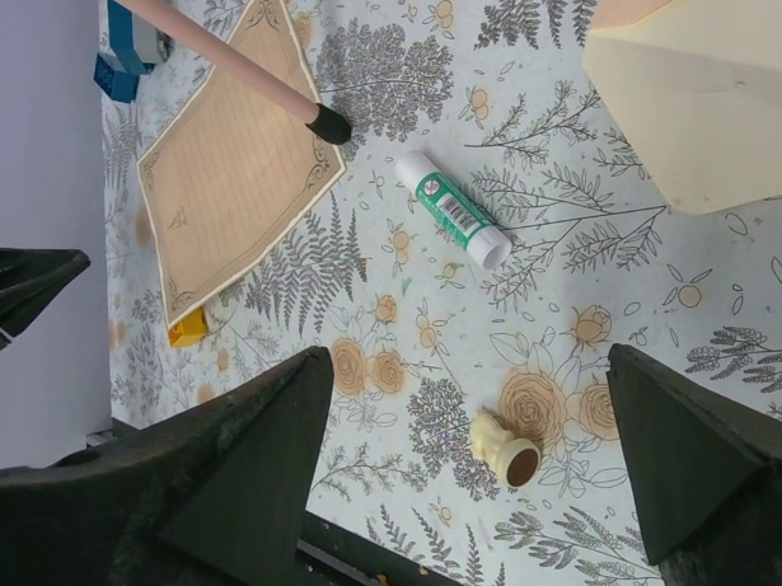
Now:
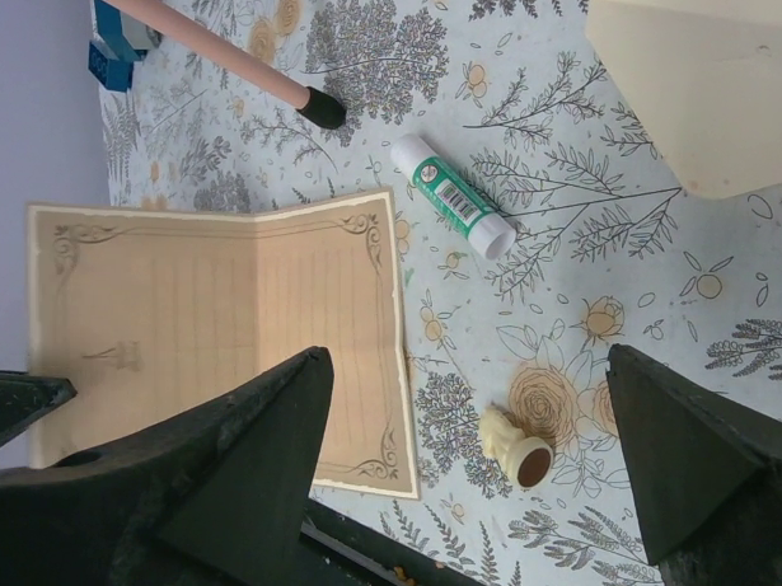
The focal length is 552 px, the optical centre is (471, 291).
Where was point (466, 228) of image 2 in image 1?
[465, 239]
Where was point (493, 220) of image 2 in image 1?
[492, 232]
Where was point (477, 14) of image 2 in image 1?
[482, 44]
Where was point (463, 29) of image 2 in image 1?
[468, 57]
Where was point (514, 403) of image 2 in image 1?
[504, 407]
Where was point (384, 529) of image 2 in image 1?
[370, 534]
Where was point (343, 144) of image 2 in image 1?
[348, 158]
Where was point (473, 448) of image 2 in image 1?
[463, 451]
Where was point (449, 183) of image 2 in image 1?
[450, 197]
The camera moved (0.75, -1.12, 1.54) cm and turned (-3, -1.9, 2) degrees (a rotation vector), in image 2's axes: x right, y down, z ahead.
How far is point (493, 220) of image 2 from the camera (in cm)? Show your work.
In image 1: (492, 232)
Lens distortion: small
Corrected for the turn = (492, 232) rotated by (3, 1.9, -2) degrees = (508, 201)
Shift in y = 201 − 220 = -19 px
Pixels from centre = 201 − 291 = -90 px
Depth = (focal length × move down − pixels from centre × move ahead) / shift = (552 × (-1.12) − (-90) × 1.54) / (-19) = (-618.24 − (-138.6)) / (-19) = -479.64 / (-19) = 25.2 cm
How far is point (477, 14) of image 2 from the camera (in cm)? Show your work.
In image 1: (482, 44)
Lens distortion: small
Corrected for the turn = (482, 44) rotated by (3, 1.9, -2) degrees = (491, 8)
Shift in x = 491 − 477 = 14 px
Pixels from centre = 491 − 471 = 20 px
Depth = (focal length × move right − pixels from centre × move ahead) / shift = (552 × 0.75 − 20 × 1.54) / 14 = (414 − 30.8) / 14 = 383.2 / 14 = 27.4 cm
